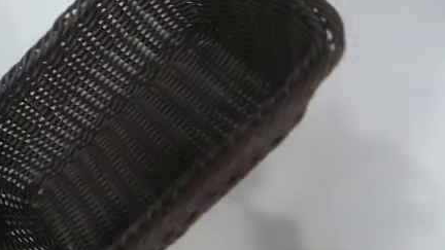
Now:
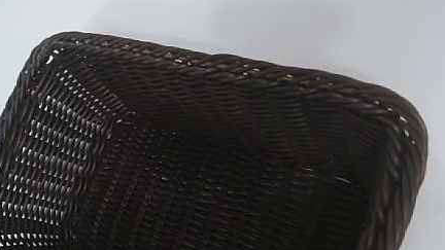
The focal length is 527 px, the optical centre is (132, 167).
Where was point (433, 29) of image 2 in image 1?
[412, 47]
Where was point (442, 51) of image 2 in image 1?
[421, 69]
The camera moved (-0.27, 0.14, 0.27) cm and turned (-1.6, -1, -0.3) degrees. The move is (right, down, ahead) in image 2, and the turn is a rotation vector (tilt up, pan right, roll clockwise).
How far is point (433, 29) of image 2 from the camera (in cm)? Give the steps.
Match in image 1: (412, 47)
Lens distortion: small
Corrected for the turn = (412, 47) rotated by (1.6, 1, 0.3) degrees = (427, 32)
Disparity in x = 427 - 433 = -6 px, too small to triangulate
Depth by eye ≈ 36.9 cm
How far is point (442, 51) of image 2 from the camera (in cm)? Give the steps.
Match in image 1: (421, 69)
Lens distortion: small
Corrected for the turn = (421, 69) rotated by (1.6, 1, 0.3) degrees = (435, 54)
Disparity in x = 435 - 442 = -7 px, too small to triangulate
Depth by eye ≈ 35.9 cm
